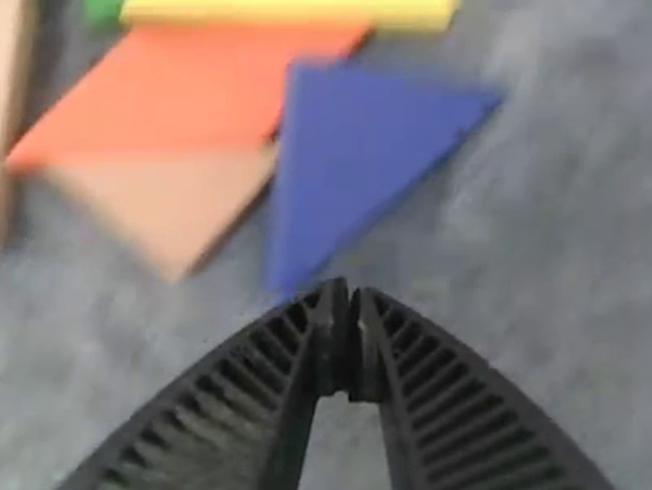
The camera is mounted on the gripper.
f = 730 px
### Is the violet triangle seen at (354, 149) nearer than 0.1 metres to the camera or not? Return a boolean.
False

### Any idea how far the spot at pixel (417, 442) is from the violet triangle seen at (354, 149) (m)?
Straight line: 0.065 metres.

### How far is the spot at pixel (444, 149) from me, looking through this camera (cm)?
Roughly 14.6 centimetres from the viewpoint.

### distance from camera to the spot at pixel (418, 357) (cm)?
It's 11.2 centimetres away.

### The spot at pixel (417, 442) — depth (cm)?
Somewhere near 9.3 centimetres.

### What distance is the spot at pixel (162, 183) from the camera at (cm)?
I'd estimate 14.3 centimetres.

